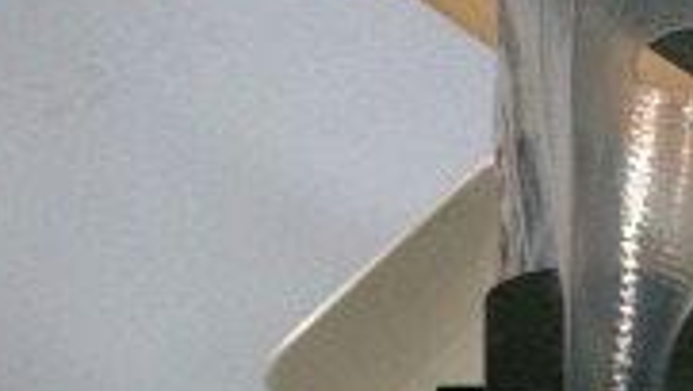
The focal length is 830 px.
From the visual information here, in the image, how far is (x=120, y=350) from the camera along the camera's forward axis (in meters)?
0.385

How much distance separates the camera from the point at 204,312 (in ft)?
1.272

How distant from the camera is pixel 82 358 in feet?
1.270

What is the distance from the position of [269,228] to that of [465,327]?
112 mm

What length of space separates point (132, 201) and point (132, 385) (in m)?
0.097

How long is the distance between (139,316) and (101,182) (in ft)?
0.267

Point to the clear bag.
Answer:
(637, 116)

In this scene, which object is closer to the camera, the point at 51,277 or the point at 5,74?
the point at 51,277

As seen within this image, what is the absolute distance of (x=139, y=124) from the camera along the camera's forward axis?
1.503 ft

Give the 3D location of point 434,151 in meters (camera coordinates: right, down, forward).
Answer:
(0.044, -0.021, 0.413)

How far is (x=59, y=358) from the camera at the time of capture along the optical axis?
1.277 ft

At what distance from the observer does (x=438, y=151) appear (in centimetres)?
41.3

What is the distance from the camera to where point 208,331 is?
381 millimetres

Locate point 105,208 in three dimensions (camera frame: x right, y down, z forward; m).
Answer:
(-0.113, 0.008, 0.431)

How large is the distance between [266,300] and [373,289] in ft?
0.364

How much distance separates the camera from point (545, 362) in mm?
86
